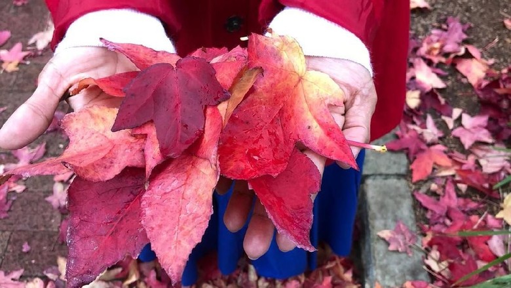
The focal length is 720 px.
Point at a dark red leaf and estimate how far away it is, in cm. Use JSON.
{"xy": [171, 102], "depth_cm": 55.3}
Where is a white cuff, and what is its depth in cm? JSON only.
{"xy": [116, 30], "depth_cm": 64.7}
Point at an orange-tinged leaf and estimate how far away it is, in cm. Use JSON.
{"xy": [183, 199], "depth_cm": 53.0}
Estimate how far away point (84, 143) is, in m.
0.562
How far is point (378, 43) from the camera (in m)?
0.723
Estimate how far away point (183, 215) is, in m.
0.523
